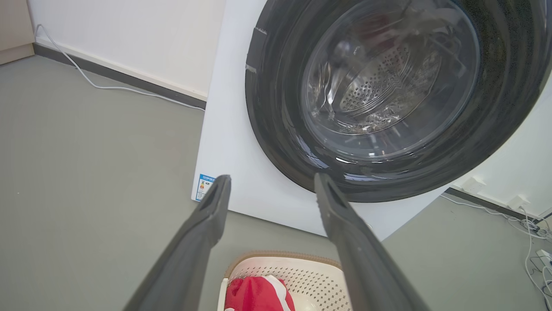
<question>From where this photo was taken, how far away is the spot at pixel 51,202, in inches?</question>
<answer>19.1</answer>
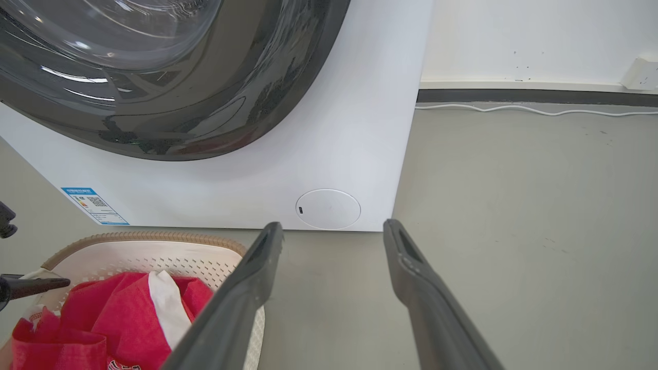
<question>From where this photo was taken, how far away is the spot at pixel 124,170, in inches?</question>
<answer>14.7</answer>
